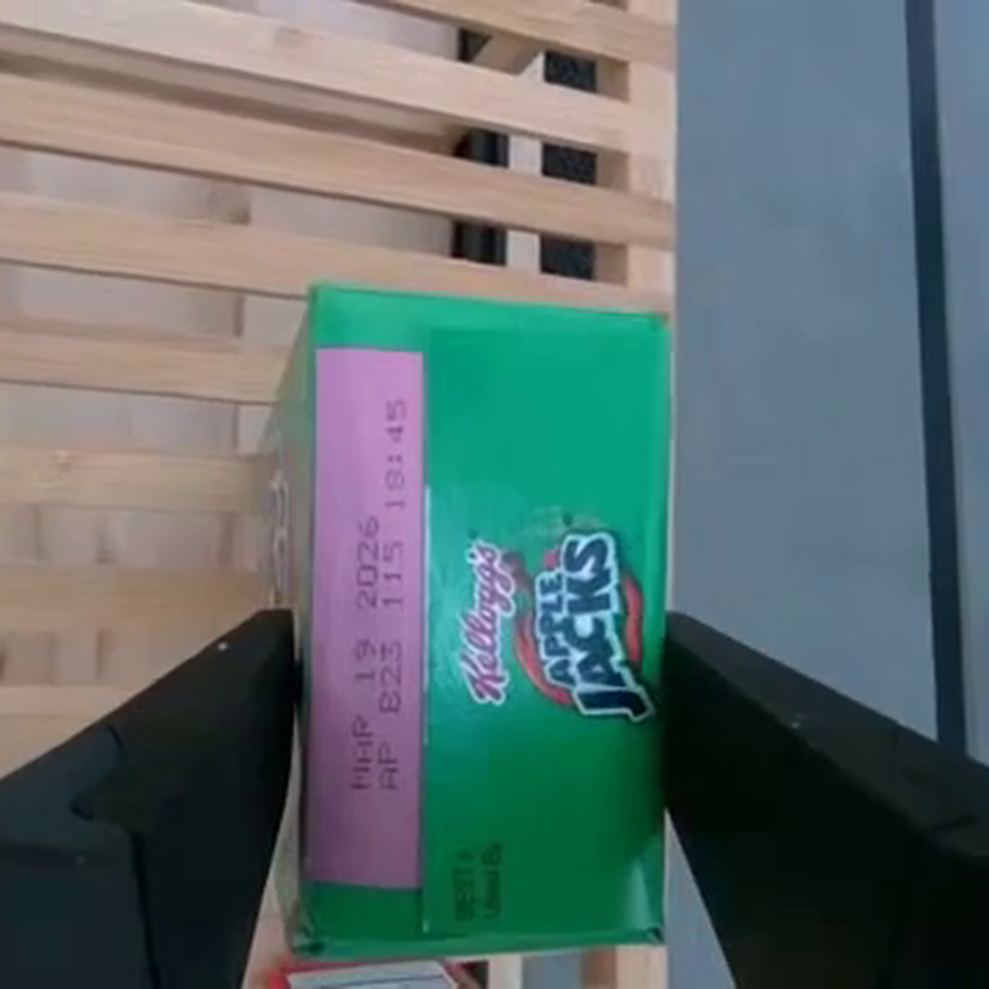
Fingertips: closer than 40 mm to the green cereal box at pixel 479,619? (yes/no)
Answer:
yes
